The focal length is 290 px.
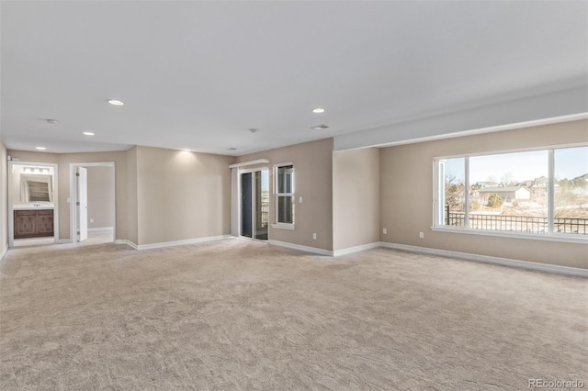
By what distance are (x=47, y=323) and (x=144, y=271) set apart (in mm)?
1865

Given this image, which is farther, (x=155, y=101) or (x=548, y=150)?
(x=548, y=150)

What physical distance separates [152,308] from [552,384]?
346cm

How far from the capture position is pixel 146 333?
2.57 m

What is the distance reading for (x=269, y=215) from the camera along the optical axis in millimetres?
7152

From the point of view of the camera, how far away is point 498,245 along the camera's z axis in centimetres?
512

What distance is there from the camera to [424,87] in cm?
301

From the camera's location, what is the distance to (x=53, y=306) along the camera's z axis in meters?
3.21

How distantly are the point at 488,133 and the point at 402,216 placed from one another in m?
2.27

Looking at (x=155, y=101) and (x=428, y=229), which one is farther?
(x=428, y=229)

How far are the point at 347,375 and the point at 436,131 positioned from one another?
343 cm

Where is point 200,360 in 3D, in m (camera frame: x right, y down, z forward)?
(-0.70, 1.24, 2.16)

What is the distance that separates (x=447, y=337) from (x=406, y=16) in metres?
2.53

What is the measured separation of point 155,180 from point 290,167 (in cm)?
316

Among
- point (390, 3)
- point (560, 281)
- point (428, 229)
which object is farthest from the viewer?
point (428, 229)

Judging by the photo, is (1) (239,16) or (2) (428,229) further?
(2) (428,229)

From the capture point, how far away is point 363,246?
6359 millimetres

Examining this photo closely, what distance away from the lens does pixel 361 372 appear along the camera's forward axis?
2020mm

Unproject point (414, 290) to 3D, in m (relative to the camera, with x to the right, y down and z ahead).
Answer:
(1.55, 1.22, 3.70)

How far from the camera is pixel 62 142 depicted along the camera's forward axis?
6.02 m

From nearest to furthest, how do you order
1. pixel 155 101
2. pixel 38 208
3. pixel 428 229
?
1. pixel 155 101
2. pixel 428 229
3. pixel 38 208

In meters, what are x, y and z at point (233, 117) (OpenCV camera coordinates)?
(-0.87, -1.12, 4.15)

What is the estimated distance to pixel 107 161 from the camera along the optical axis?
24.1 ft
